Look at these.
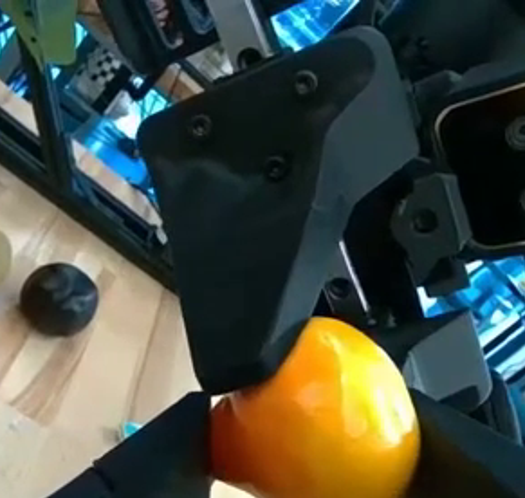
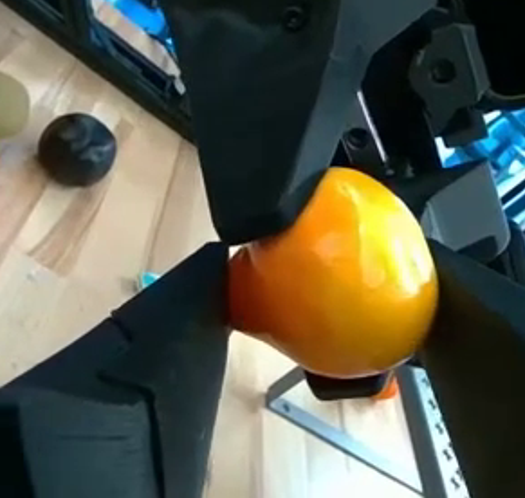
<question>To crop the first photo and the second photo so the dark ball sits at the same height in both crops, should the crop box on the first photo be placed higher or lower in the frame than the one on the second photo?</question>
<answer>Lower.</answer>
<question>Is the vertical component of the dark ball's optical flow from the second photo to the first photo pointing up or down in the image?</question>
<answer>Down.</answer>
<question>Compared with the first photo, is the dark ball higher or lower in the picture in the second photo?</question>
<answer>Higher.</answer>
